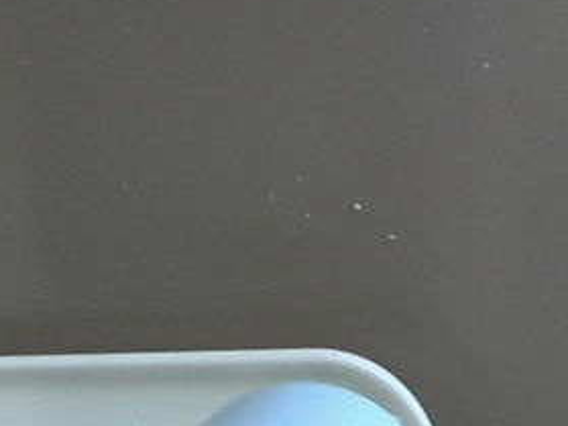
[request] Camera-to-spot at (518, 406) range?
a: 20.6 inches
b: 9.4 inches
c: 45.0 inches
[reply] b
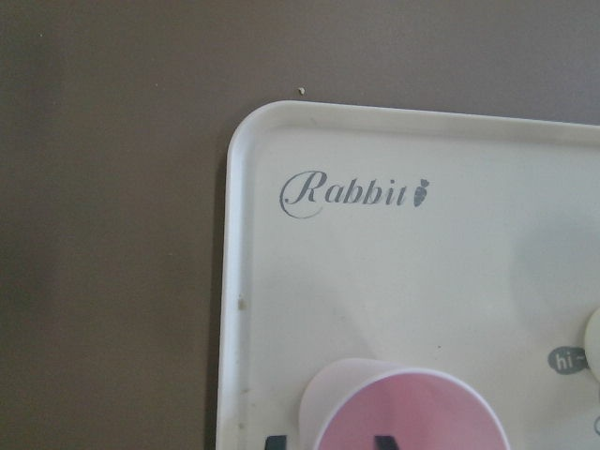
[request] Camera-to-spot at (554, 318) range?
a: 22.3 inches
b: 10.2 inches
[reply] b
